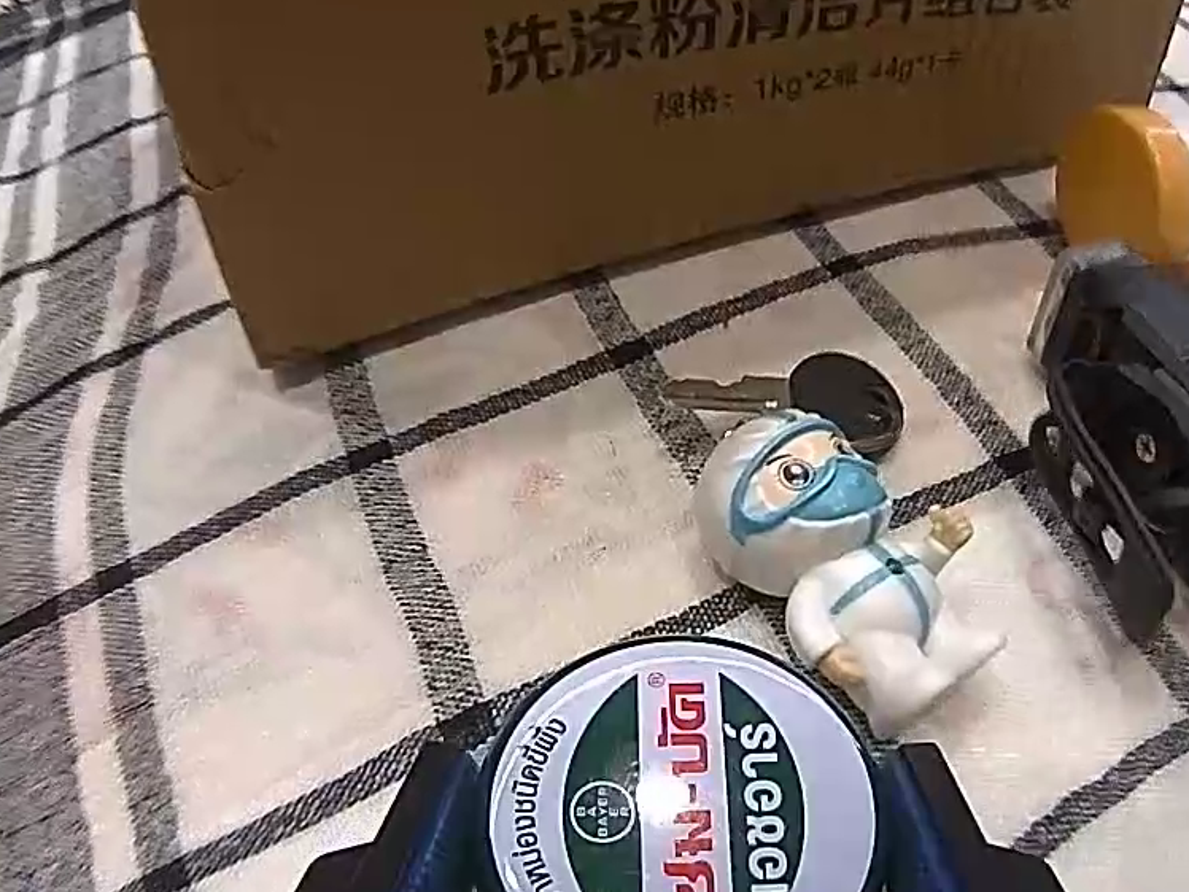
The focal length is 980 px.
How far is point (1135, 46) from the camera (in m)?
0.204
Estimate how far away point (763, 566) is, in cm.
13.7
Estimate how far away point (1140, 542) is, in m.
0.138
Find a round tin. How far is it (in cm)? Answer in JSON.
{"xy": [684, 841], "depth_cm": 10.3}
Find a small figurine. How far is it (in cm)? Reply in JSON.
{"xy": [789, 504], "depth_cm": 13.4}
